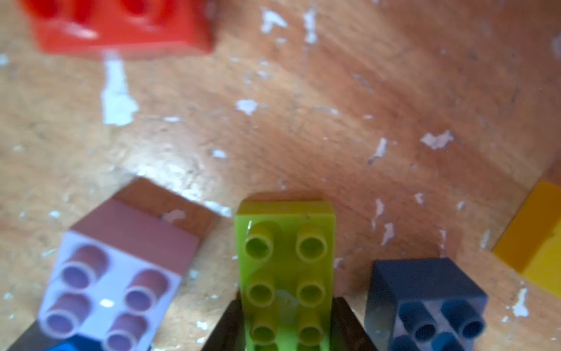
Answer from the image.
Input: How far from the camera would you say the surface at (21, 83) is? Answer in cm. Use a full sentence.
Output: Seen from the camera, the surface at (21, 83) lies at a depth of 7.0cm.
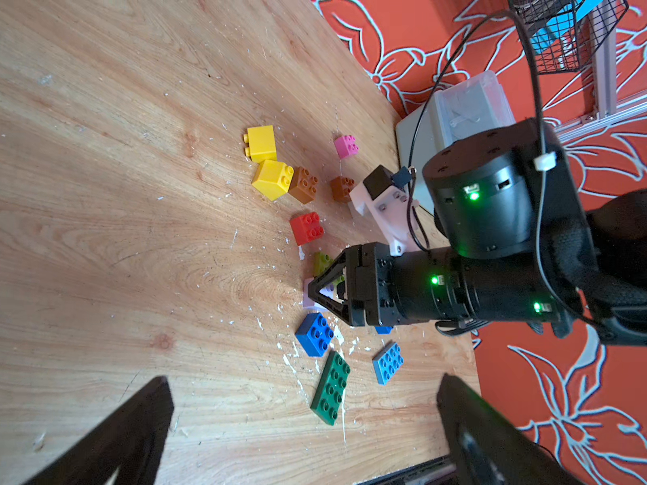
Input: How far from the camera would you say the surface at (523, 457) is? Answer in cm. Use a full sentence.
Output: Seen from the camera, the surface at (523, 457) lies at a depth of 6.4cm.
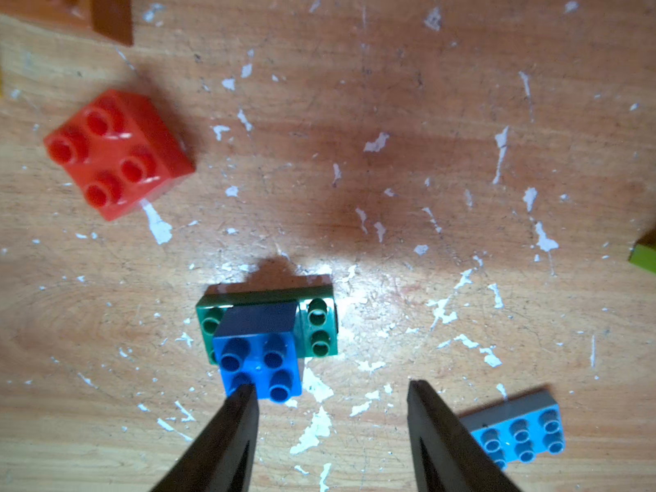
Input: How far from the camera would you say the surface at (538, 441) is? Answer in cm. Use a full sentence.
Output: Seen from the camera, the surface at (538, 441) lies at a depth of 15.7cm.
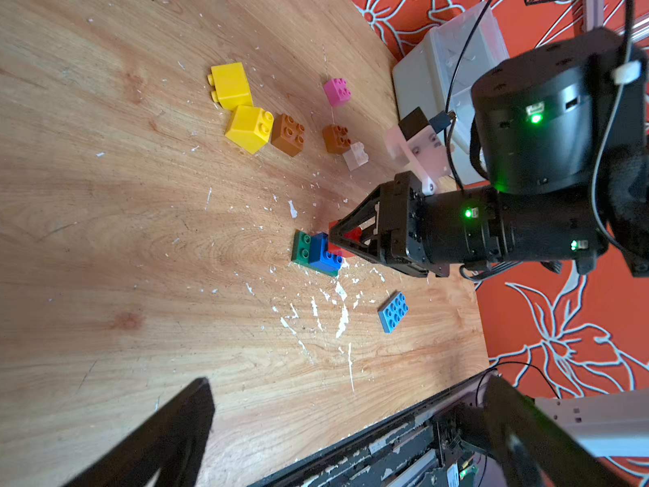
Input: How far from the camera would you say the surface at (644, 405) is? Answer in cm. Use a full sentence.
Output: Seen from the camera, the surface at (644, 405) lies at a depth of 30.0cm.
